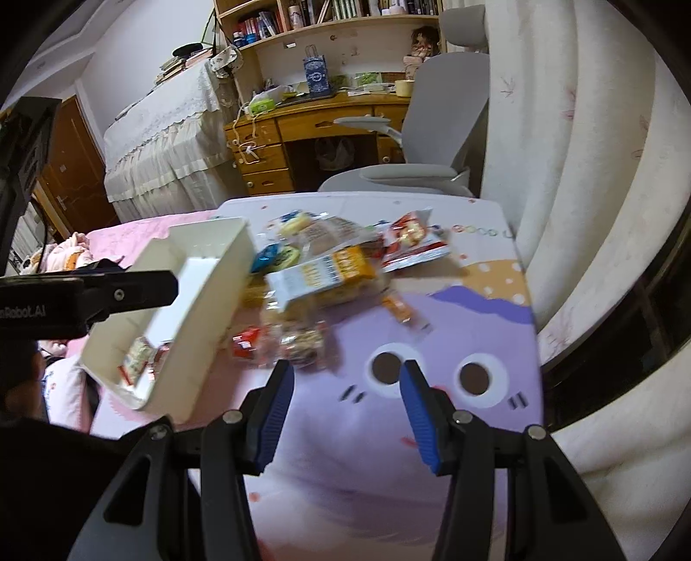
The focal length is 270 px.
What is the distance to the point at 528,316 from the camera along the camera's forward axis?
0.965ft

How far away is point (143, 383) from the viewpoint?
1.033 feet

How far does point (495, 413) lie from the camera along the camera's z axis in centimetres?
23.3

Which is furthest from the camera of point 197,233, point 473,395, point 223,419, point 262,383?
point 197,233

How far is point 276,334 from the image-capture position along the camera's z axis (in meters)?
0.311

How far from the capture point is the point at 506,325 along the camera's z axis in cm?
29.4

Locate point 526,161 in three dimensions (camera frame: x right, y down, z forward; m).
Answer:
(0.326, -0.247, 0.351)

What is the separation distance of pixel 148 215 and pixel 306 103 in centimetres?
151.7

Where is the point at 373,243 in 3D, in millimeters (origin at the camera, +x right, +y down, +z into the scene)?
(38, -77, 371)

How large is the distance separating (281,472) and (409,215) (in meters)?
0.362

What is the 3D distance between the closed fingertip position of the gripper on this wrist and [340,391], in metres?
0.166

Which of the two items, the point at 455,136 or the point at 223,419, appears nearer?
the point at 223,419

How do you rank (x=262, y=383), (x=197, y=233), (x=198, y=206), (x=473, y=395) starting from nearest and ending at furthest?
1. (x=473, y=395)
2. (x=262, y=383)
3. (x=197, y=233)
4. (x=198, y=206)

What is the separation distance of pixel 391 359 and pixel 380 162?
1149 millimetres

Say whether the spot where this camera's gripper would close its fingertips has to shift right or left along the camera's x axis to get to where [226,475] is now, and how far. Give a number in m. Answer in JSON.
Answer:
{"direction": "left", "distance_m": 0.033}

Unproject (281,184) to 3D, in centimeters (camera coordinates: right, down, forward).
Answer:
(-37.5, -65.1, 139.8)

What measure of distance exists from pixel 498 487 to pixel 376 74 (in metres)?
1.826

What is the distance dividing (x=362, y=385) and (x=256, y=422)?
0.217 metres

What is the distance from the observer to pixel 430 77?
641mm

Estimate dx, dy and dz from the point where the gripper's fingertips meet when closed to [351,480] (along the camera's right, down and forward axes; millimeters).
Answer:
(4, 146, 89)

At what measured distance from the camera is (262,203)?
568 millimetres

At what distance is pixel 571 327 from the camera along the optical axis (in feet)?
0.647

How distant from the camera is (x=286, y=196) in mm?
566

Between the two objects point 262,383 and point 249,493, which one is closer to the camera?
point 249,493

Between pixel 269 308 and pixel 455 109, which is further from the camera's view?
pixel 455 109

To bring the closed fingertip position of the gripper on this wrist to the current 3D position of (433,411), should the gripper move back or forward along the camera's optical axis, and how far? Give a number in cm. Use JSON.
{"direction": "back", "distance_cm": 4.7}

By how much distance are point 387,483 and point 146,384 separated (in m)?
0.374
